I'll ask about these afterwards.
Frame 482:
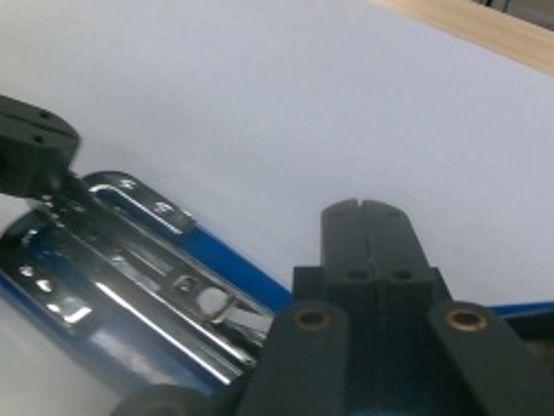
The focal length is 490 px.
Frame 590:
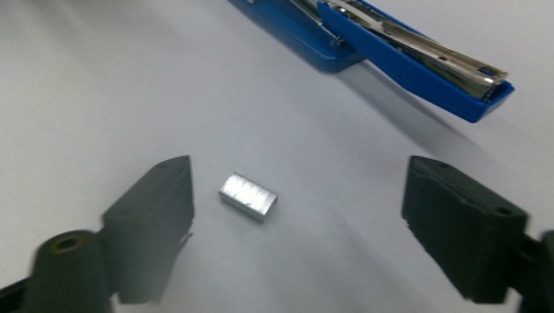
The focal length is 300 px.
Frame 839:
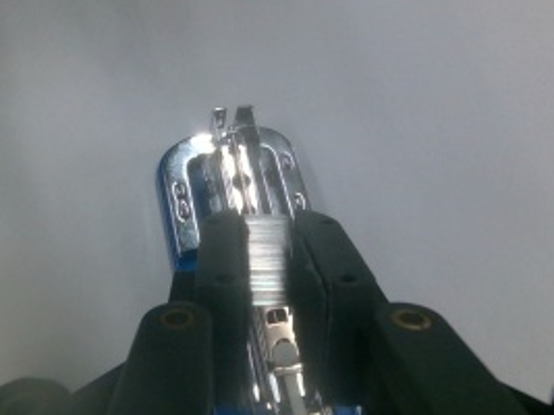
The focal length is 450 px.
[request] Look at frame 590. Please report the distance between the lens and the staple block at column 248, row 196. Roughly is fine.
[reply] 136mm or so.
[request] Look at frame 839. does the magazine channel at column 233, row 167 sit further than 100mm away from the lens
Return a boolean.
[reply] True
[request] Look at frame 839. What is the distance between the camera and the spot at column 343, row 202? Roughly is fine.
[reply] The camera is 197mm from the spot at column 343, row 202.
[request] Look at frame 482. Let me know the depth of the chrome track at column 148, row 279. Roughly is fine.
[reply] That's 148mm.
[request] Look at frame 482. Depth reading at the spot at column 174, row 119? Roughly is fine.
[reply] The spot at column 174, row 119 sits about 231mm away.
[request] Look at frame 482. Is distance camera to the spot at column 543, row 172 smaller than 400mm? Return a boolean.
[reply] True
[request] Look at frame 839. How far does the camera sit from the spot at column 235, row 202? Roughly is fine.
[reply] 155mm, roughly.
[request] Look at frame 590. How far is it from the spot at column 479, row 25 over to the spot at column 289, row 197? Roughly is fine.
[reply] ~210mm
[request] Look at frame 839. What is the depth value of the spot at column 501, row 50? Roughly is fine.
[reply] Around 241mm.
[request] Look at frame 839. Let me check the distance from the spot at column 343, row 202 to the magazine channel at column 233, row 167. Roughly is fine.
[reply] The distance is about 60mm.
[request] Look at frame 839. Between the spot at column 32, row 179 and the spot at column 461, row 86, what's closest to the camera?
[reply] It's the spot at column 32, row 179.
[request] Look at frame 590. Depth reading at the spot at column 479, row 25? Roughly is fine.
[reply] Approximately 228mm.
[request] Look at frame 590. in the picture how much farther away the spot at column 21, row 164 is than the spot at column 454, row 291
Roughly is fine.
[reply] Looks like 29mm.
